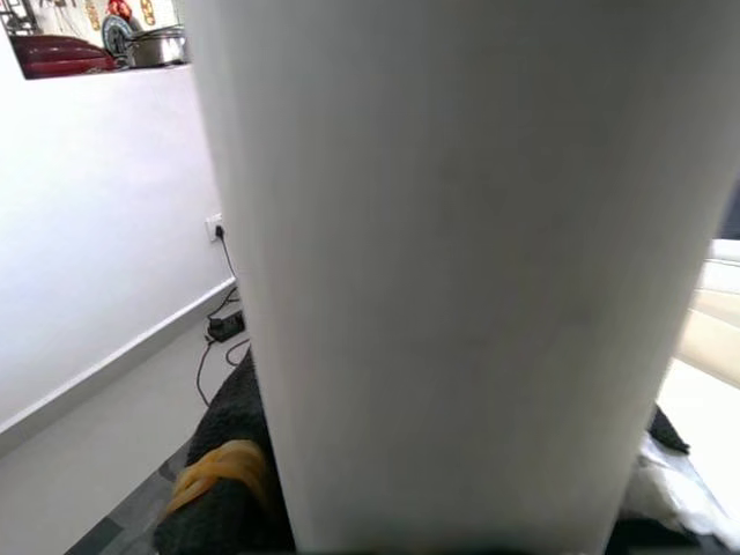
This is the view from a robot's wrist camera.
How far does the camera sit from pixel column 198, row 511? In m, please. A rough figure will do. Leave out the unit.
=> 0.06
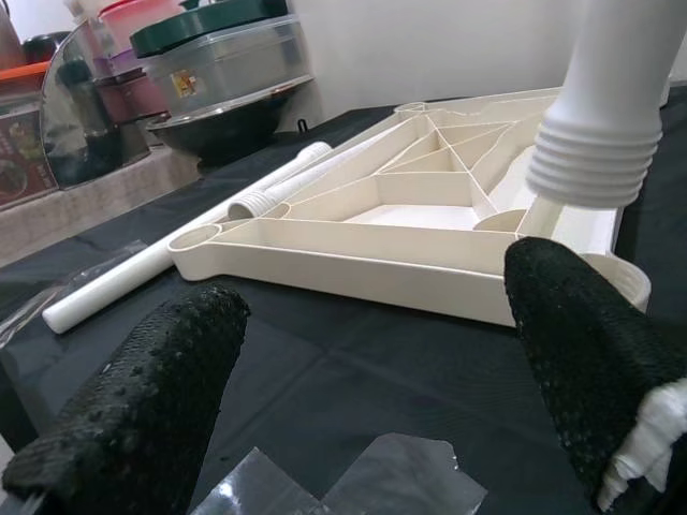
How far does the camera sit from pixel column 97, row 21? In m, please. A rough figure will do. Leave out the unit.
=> 1.14
